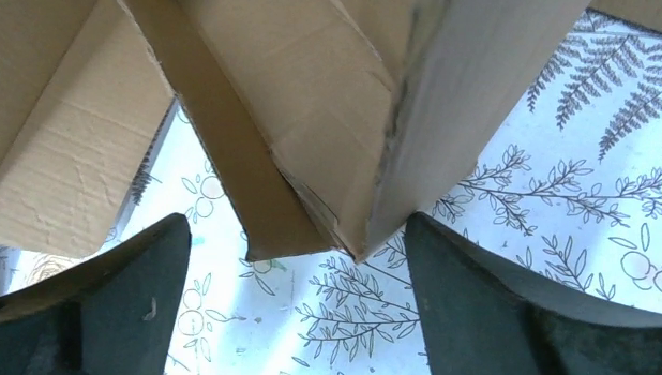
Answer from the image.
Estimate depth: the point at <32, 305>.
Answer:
0.073 meters
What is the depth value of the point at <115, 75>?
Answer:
0.215 meters
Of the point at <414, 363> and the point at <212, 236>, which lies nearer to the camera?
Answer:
the point at <414, 363>
